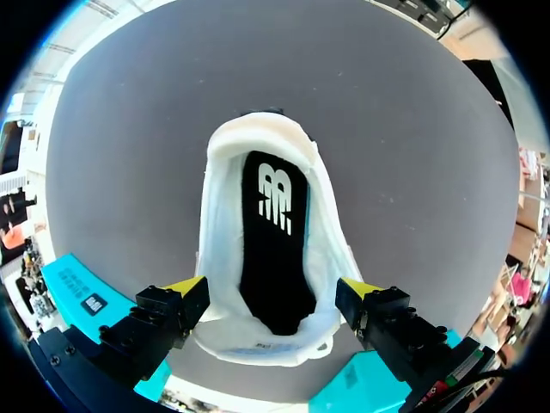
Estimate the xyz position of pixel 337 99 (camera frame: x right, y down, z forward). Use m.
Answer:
(0.072, -0.125, 0.168)

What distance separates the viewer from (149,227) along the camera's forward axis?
21.3 cm

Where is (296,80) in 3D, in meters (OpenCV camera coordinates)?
(0.025, -0.147, 0.167)

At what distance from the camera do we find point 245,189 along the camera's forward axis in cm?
15.5

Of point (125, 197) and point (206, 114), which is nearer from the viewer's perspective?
point (206, 114)

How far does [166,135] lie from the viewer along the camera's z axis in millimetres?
188

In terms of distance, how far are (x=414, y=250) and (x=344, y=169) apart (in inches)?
6.20

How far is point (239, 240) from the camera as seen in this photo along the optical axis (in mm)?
160

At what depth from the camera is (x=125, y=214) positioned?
0.214m

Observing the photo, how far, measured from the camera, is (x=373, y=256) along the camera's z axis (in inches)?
7.85

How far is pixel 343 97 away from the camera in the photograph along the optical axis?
0.547 ft

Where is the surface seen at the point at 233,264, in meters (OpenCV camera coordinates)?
(-0.036, 0.048, 0.156)

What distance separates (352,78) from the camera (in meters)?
0.160

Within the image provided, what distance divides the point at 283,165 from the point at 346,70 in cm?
15.7

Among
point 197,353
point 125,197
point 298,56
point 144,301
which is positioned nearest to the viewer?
point 144,301

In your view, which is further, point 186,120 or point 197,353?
point 197,353

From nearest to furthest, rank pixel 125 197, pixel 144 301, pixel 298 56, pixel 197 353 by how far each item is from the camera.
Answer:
1. pixel 144 301
2. pixel 298 56
3. pixel 125 197
4. pixel 197 353

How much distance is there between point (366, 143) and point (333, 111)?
0.051m

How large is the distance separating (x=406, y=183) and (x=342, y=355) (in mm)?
310

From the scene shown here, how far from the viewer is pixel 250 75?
0.168m

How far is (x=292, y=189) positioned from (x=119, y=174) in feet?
0.868

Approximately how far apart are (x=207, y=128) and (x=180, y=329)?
194 millimetres

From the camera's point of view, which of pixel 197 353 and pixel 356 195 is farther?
pixel 197 353
